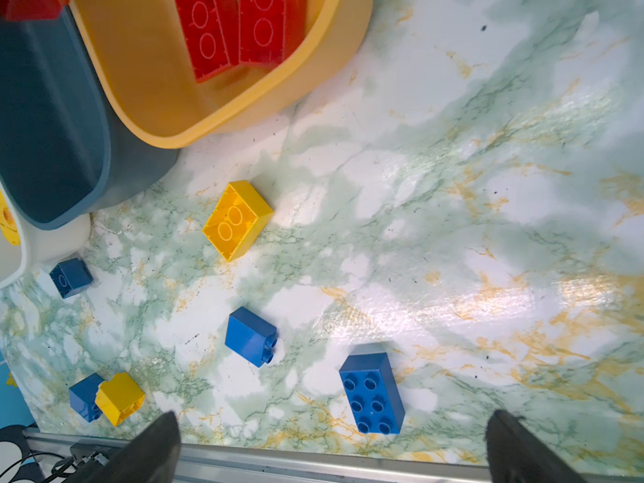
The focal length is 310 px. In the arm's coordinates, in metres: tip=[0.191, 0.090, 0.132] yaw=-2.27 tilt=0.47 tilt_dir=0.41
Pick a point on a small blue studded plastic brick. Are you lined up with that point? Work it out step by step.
Small blue studded plastic brick: at (367, 375)
Where the gripper would land: (407, 284)
Offset right in the image ≈ -0.019 m
Offset up in the image ≈ -0.058 m
Image right, in the arm's axes = (cos(yaw), sin(yaw)) = (cos(-2.27), sin(-2.27)) = (-0.644, -0.765)
Image up, in the arm's axes = (-sin(yaw), cos(yaw)) = (0.765, -0.644)
Move = offset right · image right + offset up · image up = -0.019 · (-0.644, -0.765) + (-0.058) · (0.765, -0.644) = (-0.032, 0.052) m
Goal = tip + move = (0.191, 0.090) + (-0.032, 0.052) = (0.159, 0.142) m
Distance to move = √((-0.032)² + 0.052²) = 0.061 m
Lined up (within 0.02 m)? 0.061 ≥ 0.02, so no
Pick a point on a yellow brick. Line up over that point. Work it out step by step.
Yellow brick: at (242, 213)
Where the gripper would land: (407, 284)
Offset right in the image ≈ -0.112 m
Offset up in the image ≈ 0.040 m
Image right, in the arm's axes = (cos(yaw), sin(yaw)) = (cos(-2.27), sin(-2.27)) = (-0.644, -0.765)
Image up, in the arm's axes = (-sin(yaw), cos(yaw)) = (0.765, -0.644)
Move = offset right · image right + offset up · image up = -0.112 · (-0.644, -0.765) + 0.040 · (0.765, -0.644) = (0.103, 0.060) m
Goal = tip + move = (0.191, 0.090) + (0.103, 0.060) = (0.294, 0.150) m
Distance to move = √(0.103² + 0.060²) = 0.119 m
Lined up before moving (within 0.02 m)? 0.119 ≥ 0.02, so no
